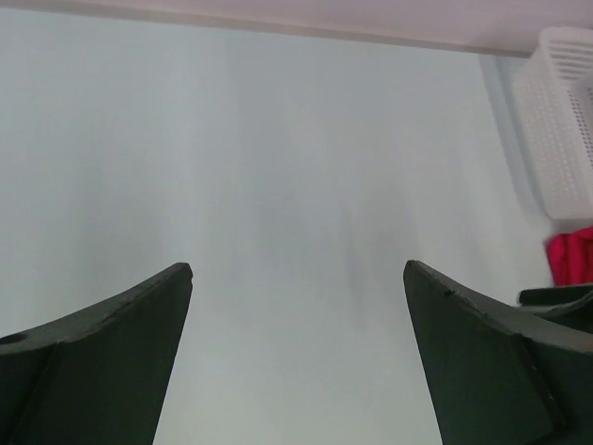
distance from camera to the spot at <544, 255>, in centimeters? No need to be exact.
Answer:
62 cm
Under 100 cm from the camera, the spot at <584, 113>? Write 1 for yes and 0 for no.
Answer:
1
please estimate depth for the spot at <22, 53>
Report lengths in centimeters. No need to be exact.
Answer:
46 cm
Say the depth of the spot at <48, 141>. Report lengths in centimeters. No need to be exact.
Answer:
45 cm
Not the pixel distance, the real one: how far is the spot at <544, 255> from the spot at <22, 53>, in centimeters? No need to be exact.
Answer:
83 cm
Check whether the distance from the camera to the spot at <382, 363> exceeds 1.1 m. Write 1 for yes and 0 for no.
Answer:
0
